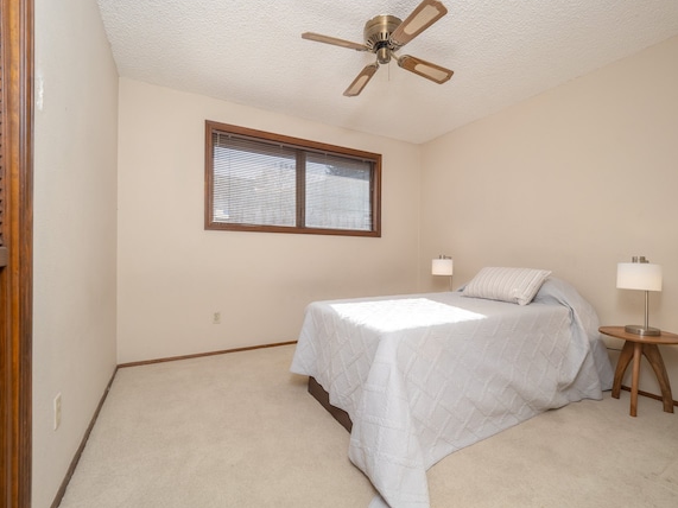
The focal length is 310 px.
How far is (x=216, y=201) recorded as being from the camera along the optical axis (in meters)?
3.22

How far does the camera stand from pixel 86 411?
1701 millimetres

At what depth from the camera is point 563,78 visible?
2.64 metres

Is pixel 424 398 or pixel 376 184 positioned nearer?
pixel 424 398

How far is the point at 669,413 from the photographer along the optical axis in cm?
193

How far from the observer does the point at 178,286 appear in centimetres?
301

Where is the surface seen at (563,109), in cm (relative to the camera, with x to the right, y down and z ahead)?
(198, -127, 271)

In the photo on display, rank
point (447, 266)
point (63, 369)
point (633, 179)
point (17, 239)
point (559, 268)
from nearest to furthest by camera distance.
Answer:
1. point (17, 239)
2. point (63, 369)
3. point (633, 179)
4. point (559, 268)
5. point (447, 266)

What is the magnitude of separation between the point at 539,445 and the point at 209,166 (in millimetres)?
3321

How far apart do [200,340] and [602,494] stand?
304 centimetres

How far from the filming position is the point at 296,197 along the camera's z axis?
3.61 m

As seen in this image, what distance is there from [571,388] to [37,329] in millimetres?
2886

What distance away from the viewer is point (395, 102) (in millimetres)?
3121

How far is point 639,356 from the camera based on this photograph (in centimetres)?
191

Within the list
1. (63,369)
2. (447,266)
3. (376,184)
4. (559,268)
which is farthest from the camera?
(376,184)

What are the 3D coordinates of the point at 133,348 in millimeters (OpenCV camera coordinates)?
(-1801, 833, 2836)

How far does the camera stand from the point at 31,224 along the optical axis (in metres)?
1.01

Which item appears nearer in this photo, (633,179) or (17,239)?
(17,239)

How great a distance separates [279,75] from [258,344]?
2.57 metres

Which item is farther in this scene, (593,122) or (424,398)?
(593,122)

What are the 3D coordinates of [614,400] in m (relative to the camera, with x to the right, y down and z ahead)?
(1.92, 1.02, 2.10)

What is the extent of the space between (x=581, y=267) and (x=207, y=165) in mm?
3503

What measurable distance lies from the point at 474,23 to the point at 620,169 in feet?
5.19
